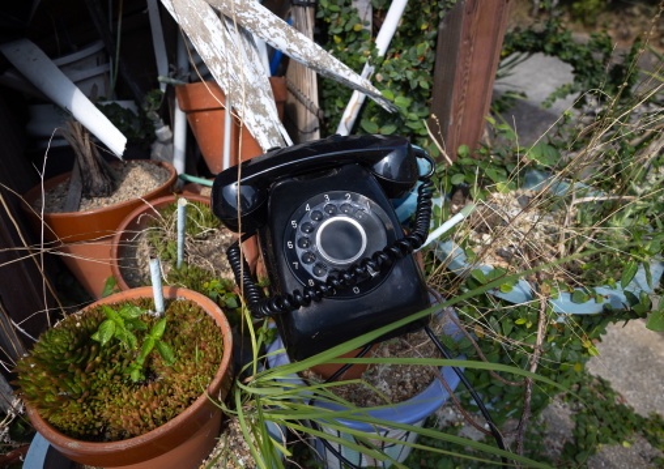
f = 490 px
Q1. How far from the camera would you say the coiled telephone cord is?
A1. 471 mm

Q2. How far does the black rotary telephone lie from the point of view of this shot?
A2. 501 mm

Q3. camera to the dial number plate distance pls
A3. 500 mm

Q4. How far from the coiled telephone cord at x=347, y=273 is the dial number plate at x=336, y=238?
A4. 46 mm

Q5. Which object lies further away from the lens, the green moss clump at x=106, y=380 or the terracotta flower pot at x=88, y=230?
A5. the terracotta flower pot

Q6. The green moss clump at x=106, y=380 length?
A6. 212 mm

Q7. Before I do anything, I need to know how wide the dial number plate is.
A7. 114 mm

